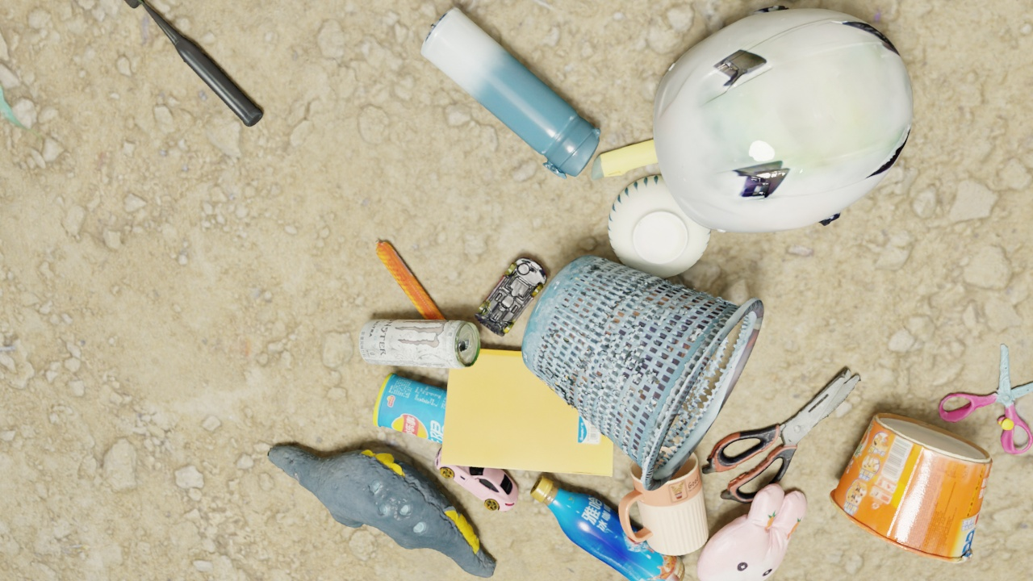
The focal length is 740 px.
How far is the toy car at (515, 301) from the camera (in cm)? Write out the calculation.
Opposite edges: (537, 262), (488, 328)
Real span ≈ 10.1 cm
Apparent span = √((537 - 488)² + (328 - 262)²) = 82 px
Distance from the camera = focal length × real span / apparent span = 740 × 10.1 / 82 = 91.1 cm
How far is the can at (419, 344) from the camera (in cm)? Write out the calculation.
Opposite edges: (358, 342), (480, 344)
Real span ≈ 14.8 cm
Apparent span = √((480 - 358)² + (344 - 342)²) = 122 px
Distance from the camera = focal length × real span / apparent span = 740 × 14.8 / 122 = 89.8 cm
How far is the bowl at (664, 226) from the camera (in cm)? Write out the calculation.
Opposite edges: (619, 193), (688, 269)
Real span ≈ 11.5 cm
Apparent span = √((688 - 619)² + (269 - 193)²) = 103 px
Distance from the camera = focal length × real span / apparent span = 740 × 11.5 / 103 = 82.6 cm
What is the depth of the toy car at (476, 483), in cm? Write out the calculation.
Opposite edges: (435, 466), (518, 496)
Real span ≈ 11.6 cm
Apparent span = √((518 - 435)² + (496 - 466)²) = 88 px
Distance from the camera = focal length × real span / apparent span = 740 × 11.6 / 88 = 97.5 cm
